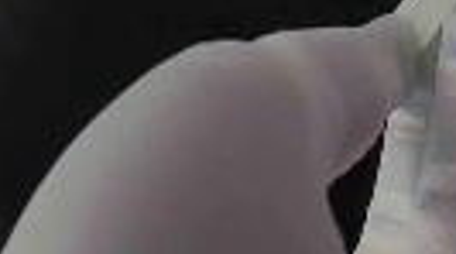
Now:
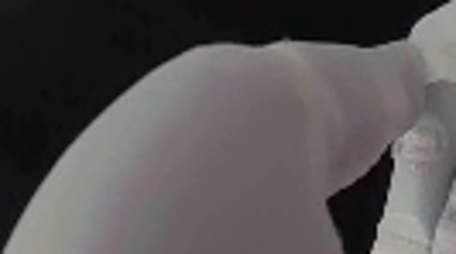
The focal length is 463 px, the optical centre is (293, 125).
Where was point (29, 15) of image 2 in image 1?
[33, 72]
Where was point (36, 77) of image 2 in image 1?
[43, 134]
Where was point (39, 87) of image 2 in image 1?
[47, 144]
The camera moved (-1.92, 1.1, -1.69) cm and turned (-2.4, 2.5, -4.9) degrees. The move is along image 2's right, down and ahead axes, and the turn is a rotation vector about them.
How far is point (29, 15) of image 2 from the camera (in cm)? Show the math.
Same point in image 1: (33, 72)
Lens distortion: too large to triangulate
Estimated depth ~ 92.6 cm
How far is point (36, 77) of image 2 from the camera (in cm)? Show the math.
Same point in image 1: (43, 134)
Lens distortion: too large to triangulate
Estimated depth ~ 86.6 cm
